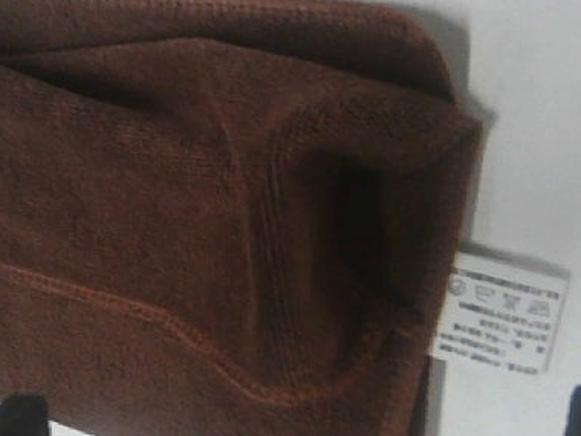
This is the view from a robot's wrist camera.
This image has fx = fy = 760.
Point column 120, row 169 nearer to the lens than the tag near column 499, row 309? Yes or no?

no

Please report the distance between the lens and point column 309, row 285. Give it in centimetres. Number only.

17.7

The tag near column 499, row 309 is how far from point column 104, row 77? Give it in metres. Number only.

0.114

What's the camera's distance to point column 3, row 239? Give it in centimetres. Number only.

22.7

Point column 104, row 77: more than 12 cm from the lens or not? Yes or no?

yes

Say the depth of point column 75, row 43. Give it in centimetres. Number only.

20.6

